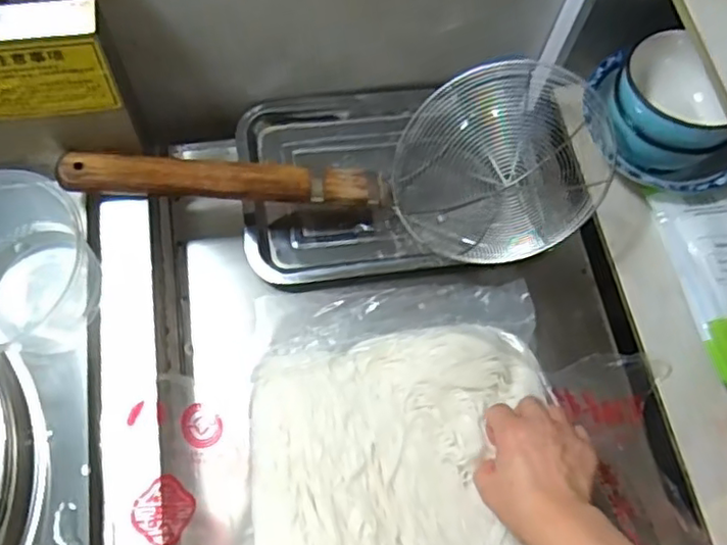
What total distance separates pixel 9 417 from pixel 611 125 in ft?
1.879

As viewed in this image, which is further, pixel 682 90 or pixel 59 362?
pixel 682 90

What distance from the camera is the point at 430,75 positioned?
0.715 m

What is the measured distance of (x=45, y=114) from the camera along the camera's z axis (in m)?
0.505

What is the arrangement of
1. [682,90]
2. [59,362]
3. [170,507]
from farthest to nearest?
1. [682,90]
2. [59,362]
3. [170,507]

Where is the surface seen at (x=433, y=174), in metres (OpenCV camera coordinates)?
(0.073, -0.102, 0.680)

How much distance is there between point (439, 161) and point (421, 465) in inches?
12.17

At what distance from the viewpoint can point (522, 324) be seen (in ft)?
2.016

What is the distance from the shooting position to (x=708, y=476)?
1.861 feet

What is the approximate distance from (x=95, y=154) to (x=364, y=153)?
26.3 centimetres

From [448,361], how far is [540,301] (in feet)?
0.409

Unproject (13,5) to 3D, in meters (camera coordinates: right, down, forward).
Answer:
(-0.242, -0.185, 0.454)

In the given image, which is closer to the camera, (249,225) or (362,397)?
(362,397)

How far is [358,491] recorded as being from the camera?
0.534 metres

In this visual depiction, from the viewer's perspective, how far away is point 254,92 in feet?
2.215

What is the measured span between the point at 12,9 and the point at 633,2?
52.7cm

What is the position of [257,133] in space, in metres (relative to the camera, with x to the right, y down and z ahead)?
(-0.108, -0.143, 0.673)

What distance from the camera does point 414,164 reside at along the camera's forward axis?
678 millimetres

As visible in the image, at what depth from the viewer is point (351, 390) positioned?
0.564 meters

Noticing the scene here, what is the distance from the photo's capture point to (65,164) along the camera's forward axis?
0.531 metres

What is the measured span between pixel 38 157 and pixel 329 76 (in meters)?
0.285

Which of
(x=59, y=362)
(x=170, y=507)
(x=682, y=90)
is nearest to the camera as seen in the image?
(x=170, y=507)

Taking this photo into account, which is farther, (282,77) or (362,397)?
(282,77)
